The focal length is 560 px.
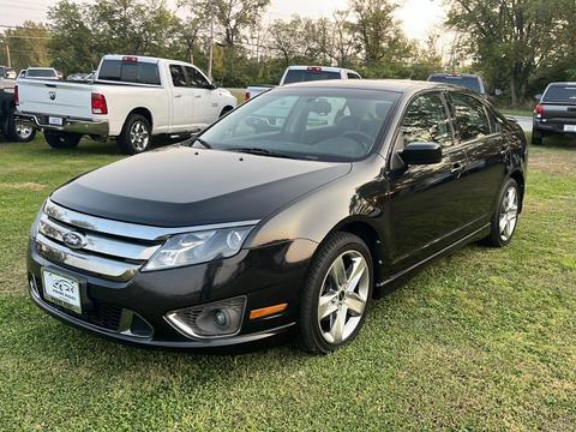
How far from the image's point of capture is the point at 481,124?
4675mm

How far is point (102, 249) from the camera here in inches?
105

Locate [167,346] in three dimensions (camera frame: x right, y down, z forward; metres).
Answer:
(-0.55, 0.60, 2.59)

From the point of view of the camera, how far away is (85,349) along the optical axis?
10.0ft

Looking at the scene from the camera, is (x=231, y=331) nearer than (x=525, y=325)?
Yes

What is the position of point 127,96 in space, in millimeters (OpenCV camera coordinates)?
(-2728, -2040, 9701)

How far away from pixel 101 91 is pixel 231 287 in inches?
297

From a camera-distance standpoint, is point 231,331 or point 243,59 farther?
point 243,59

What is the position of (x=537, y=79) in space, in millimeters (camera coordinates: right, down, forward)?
(16063, -8790, 35213)

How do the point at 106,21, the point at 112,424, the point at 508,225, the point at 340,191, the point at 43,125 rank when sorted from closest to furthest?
the point at 112,424 < the point at 340,191 < the point at 508,225 < the point at 43,125 < the point at 106,21

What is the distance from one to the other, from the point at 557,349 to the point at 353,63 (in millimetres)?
52975

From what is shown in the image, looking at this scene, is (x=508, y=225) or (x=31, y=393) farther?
(x=508, y=225)

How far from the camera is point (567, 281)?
4.18m

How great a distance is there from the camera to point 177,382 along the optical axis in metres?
2.79

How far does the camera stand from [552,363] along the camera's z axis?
297 cm

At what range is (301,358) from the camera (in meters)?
3.00

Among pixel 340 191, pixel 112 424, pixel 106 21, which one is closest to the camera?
pixel 112 424

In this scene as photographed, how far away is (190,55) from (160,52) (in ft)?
9.64

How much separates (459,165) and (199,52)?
185 feet

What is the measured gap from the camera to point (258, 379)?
2.80m

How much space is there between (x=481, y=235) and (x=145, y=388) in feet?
10.1

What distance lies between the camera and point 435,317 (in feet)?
11.6

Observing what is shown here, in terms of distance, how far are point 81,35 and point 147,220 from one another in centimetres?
5773
